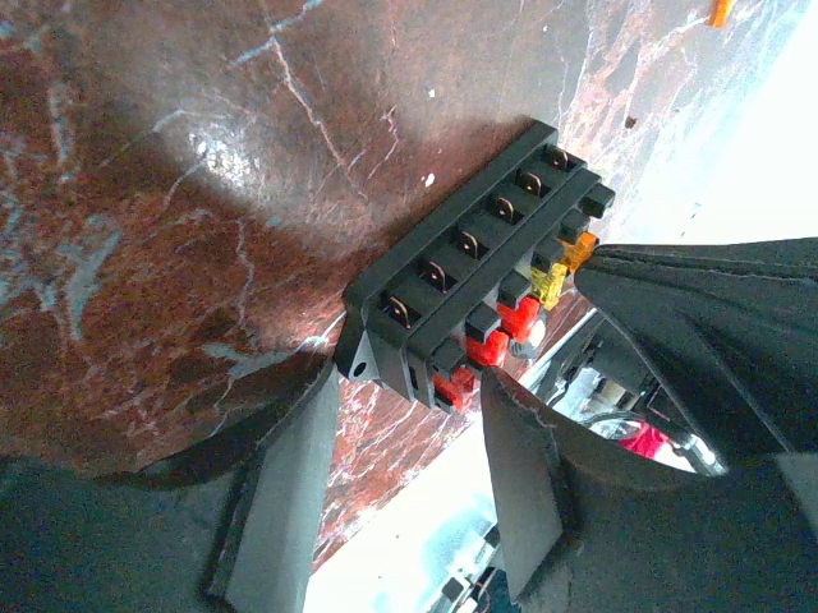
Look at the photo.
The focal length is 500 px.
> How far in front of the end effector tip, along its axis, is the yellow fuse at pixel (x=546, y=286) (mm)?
approx. 23 mm
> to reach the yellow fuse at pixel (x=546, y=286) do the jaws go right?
yes
